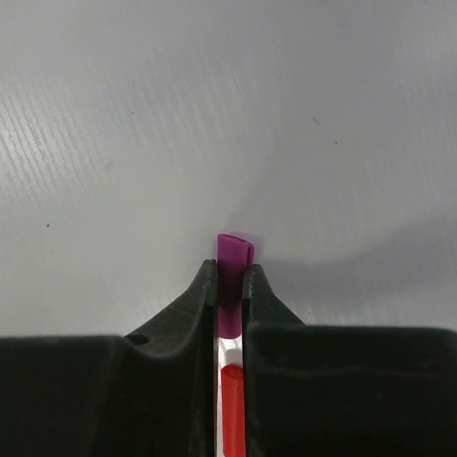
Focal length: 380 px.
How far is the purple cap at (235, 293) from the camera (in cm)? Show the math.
Real span ≈ 4.2 cm
Edge pixels: (235, 236), (235, 337)
Apparent span = 337 - 236 = 101 px
Distance from the camera = focal length * real span / apparent span = 380 * 4.2 / 101 = 15.8 cm
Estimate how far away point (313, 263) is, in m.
0.150
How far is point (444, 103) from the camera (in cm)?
13.5
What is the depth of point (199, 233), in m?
0.151
